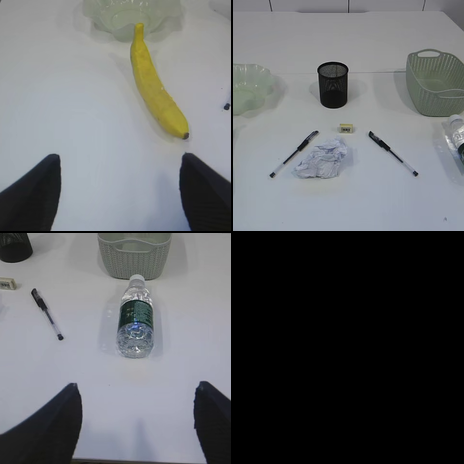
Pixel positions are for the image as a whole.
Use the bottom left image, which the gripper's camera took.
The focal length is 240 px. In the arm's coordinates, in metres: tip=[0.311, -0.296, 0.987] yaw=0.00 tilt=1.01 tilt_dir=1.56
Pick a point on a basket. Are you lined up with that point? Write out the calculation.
Basket: at (134, 257)
Going straight down, the gripper lands at: (130, 454)
Error right in the image ≈ 0.008 m
Error up in the image ≈ 0.351 m
Image right, in the arm's axes = (cos(yaw), sin(yaw)) = (cos(0.00), sin(0.00)) = (1.000, 0.000)
Image up, in the arm's axes = (-sin(yaw), cos(yaw)) = (0.000, 1.000)
Move = error right · image right + error up · image up = 0.008 · (1.000, 0.000) + 0.351 · (0.000, 1.000) = (0.008, 0.351) m
Target = tip + move = (0.311, -0.296) + (0.008, 0.351) = (0.319, 0.055) m
Length of the move = √(0.008² + 0.351²) = 0.351 m
Lined up (within 0.02 m)? 0.351 ≥ 0.02, so no
